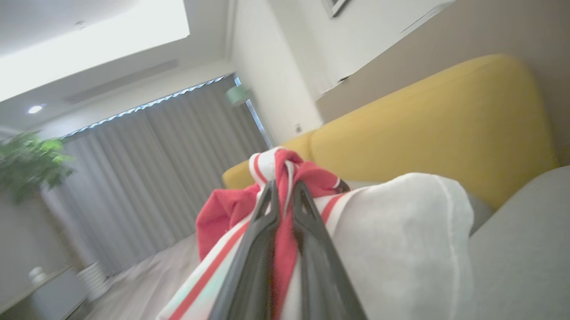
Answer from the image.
How much distance separates the camera from point (362, 125)? 1.01 meters
Which one is more in the foreground, point (84, 220) or point (422, 31)? point (422, 31)
farther from camera: point (503, 93) or point (139, 39)? point (139, 39)
